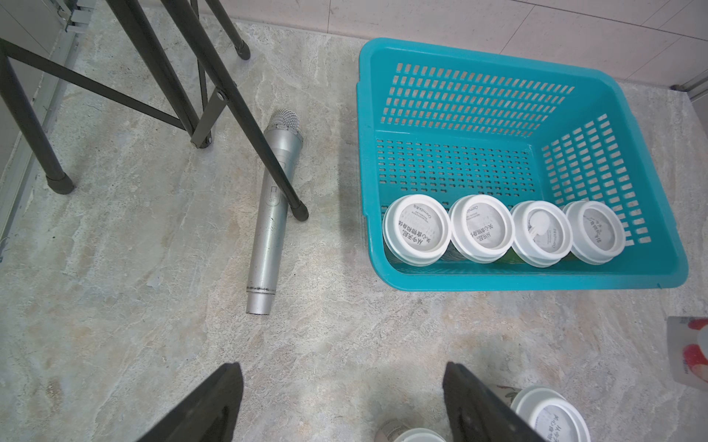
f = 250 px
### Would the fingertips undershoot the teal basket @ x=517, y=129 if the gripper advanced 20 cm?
yes

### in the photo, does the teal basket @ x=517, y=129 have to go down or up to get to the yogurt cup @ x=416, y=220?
down

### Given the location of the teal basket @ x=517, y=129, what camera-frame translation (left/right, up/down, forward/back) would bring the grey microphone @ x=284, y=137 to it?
right: 34 cm, then up: 4 cm, then forward: 9 cm

